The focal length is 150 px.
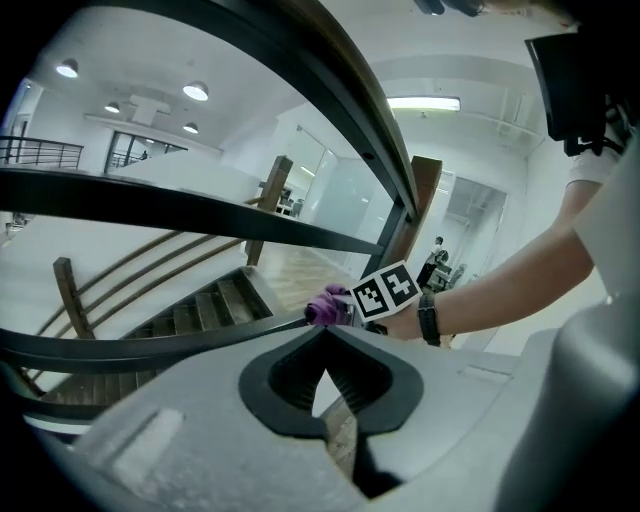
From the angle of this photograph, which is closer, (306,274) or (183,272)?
(183,272)

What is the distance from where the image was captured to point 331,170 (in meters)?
3.33

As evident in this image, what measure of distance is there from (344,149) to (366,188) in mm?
1277

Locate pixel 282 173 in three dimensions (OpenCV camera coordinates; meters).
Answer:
(-0.404, -0.821, 1.452)

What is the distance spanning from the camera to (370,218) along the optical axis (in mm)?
2730

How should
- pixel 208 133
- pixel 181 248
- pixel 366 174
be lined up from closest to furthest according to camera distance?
1. pixel 181 248
2. pixel 366 174
3. pixel 208 133

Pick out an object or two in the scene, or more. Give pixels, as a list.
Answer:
- cloth (325, 304)

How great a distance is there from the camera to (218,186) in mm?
1190

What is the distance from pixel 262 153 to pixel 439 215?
3046mm

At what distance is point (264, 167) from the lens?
88.87 inches

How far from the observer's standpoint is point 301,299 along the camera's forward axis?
61.20 inches

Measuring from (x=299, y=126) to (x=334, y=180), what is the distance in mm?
1395

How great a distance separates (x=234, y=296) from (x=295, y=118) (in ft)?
9.78

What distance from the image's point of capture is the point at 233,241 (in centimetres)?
148.3

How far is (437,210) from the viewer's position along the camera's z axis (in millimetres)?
2005

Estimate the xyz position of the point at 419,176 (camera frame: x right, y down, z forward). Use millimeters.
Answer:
(441, -340, 570)

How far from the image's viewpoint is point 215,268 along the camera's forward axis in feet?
4.70

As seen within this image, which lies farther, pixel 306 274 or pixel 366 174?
pixel 366 174
